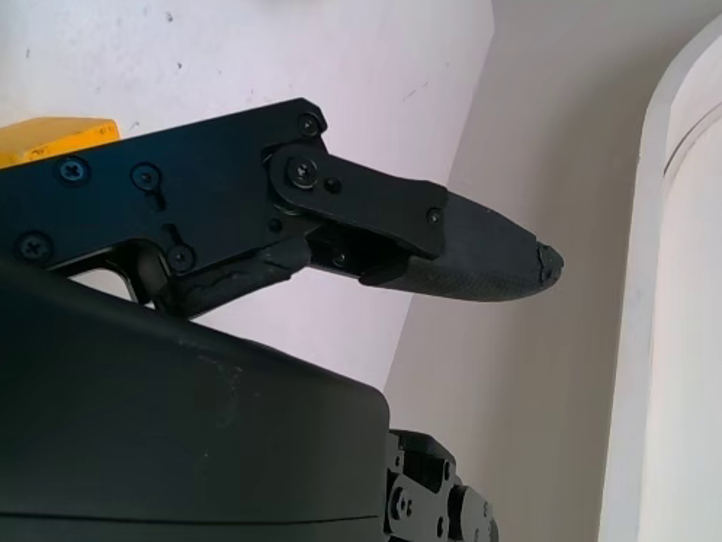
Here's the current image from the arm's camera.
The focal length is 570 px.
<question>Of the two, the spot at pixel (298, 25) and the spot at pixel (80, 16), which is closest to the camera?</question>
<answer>spot at pixel (80, 16)</answer>
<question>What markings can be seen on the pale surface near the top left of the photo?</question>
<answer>It has a few small dark specks scattered over it.</answer>
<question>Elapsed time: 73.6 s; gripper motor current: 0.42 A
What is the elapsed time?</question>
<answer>73.6 s</answer>
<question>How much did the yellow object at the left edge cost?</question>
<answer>The photo can't show that.</answer>
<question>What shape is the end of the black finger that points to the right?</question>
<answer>It narrows to a blunt, rounded tip.</answer>
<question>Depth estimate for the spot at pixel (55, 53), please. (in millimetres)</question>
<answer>244</answer>
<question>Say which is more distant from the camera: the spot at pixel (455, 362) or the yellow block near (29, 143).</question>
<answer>spot at pixel (455, 362)</answer>
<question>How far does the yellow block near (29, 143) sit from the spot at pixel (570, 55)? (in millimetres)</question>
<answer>845</answer>
